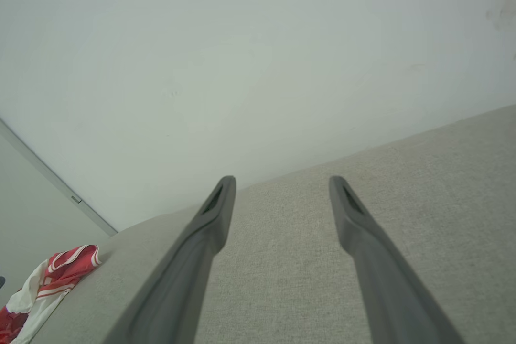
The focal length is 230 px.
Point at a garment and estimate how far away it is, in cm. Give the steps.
Location: (77, 261)
Opposite edges: (26, 280), (56, 307)
Apparent size = √((56 - 26)² + (307 - 280)²) = 40 px
True size ≈ 8.0 cm
Depth = focal length · true size / apparent size = 230 · 8.0 / 40 = 46.0 cm
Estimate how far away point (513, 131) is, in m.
0.30
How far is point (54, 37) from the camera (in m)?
0.58
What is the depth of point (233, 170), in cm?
69.5
